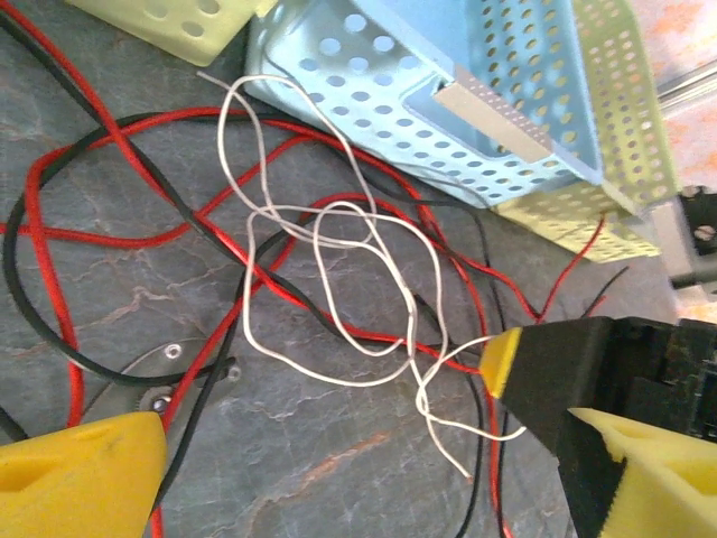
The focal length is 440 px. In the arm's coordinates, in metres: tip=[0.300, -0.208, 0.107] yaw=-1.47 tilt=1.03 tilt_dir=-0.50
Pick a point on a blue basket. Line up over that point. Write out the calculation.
Blue basket: at (374, 61)
Spot straight below the gripper: (200, 429)
Offset right in the image ~ 0.035 m
Offset up in the image ~ 0.142 m
Image right, in the arm's axes = (cos(yaw), sin(yaw)) = (cos(-1.47), sin(-1.47)) = (0.101, -0.995)
Image up, in the arm's axes = (-sin(yaw), cos(yaw)) = (0.995, 0.101)
Move = offset right * image right + offset up * image up = 0.035 * (0.101, -0.995) + 0.142 * (0.995, 0.101) = (0.145, -0.020) m
Target = tip + move = (0.300, -0.208) + (0.145, -0.020) = (0.445, -0.228) m
Distance to move = sqrt(0.145**2 + (-0.020)**2) = 0.146 m
Lined up to begin with (within 0.02 m)? 0.146 >= 0.02, so no
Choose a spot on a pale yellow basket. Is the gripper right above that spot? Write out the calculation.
Pale yellow basket: at (191, 28)
Spot straight below the gripper: (200, 429)
Offset right in the image ~ -0.026 m
Offset up in the image ~ 0.152 m
Image right, in the arm's axes = (cos(yaw), sin(yaw)) = (cos(-1.47), sin(-1.47)) = (0.101, -0.995)
Image up, in the arm's axes = (-sin(yaw), cos(yaw)) = (0.995, 0.101)
Move = offset right * image right + offset up * image up = -0.026 * (0.101, -0.995) + 0.152 * (0.995, 0.101) = (0.149, 0.041) m
Target = tip + move = (0.300, -0.208) + (0.149, 0.041) = (0.449, -0.167) m
Distance to move = sqrt(0.149**2 + 0.041**2) = 0.155 m
Lined up (within 0.02 m)? 0.155 >= 0.02, so no
